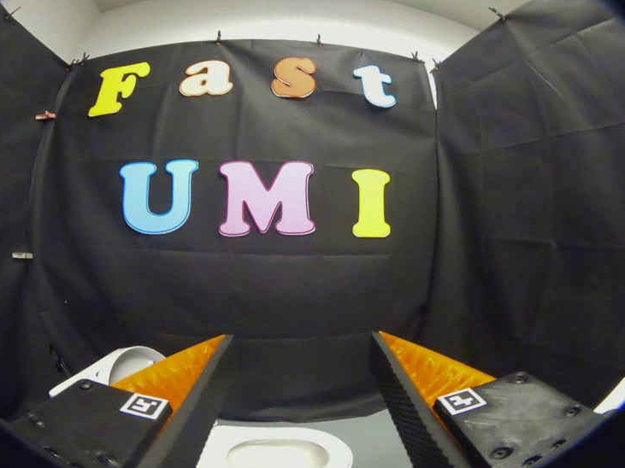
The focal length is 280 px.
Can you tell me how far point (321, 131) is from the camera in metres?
1.045

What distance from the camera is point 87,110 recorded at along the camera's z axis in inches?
32.59

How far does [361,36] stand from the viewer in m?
1.047

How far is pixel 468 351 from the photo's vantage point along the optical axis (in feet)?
2.798

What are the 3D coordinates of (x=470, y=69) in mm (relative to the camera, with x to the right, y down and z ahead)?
(666, -757, 785)

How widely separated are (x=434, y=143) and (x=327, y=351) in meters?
1.154

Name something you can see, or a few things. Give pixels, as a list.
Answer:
- small white toilet [272, 459]
- grey floor [378, 449]

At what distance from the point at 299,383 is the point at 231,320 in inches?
18.70

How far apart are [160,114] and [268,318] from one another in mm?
1062

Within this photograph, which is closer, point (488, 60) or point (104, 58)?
point (488, 60)

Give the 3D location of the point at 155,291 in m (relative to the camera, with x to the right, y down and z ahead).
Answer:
(-0.605, 0.269, 0.923)

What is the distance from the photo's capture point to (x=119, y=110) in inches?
34.29

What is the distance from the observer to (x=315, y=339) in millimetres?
1062

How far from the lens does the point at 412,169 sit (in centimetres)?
108.7

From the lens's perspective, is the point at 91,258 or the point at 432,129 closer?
the point at 91,258

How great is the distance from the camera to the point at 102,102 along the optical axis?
2.768ft

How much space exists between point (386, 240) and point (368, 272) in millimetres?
162
